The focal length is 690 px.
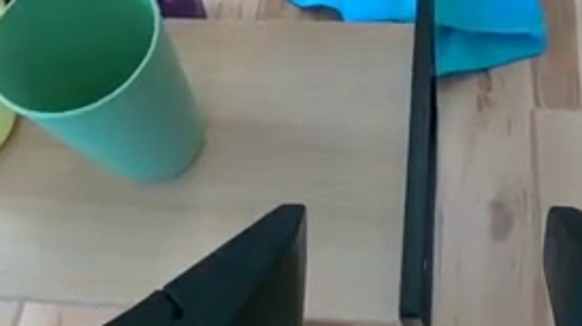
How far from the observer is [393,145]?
422mm

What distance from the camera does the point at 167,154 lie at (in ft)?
1.334

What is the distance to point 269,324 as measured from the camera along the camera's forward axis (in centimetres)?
8.1

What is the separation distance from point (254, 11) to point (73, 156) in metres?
0.265

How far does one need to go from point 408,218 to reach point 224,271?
30.1 cm

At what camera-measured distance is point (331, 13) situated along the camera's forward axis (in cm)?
64.2

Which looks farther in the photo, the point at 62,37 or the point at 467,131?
the point at 467,131

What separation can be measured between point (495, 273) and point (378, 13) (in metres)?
0.243

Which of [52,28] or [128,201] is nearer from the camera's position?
[52,28]

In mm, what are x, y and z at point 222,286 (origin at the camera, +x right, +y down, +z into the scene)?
(-7, 13, 78)

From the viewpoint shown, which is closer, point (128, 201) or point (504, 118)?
point (128, 201)

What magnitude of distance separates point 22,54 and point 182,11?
10.32 inches

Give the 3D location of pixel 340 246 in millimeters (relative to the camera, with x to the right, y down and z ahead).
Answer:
(29, 48, 406)

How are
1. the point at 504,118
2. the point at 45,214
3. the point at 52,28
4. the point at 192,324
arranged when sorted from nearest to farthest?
the point at 192,324, the point at 52,28, the point at 45,214, the point at 504,118

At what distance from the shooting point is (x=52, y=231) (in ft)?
1.458

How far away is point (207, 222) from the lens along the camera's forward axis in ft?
1.400

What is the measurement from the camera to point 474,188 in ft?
1.815

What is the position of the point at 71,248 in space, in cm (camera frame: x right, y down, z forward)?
(-13.0, 5.0, 43.8)

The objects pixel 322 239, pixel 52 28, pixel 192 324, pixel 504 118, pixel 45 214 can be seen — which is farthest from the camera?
pixel 504 118

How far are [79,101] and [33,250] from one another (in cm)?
10.2

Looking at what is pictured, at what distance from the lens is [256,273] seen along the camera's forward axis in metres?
0.080

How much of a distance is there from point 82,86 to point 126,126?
63 millimetres

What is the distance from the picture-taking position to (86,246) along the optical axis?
0.436 metres
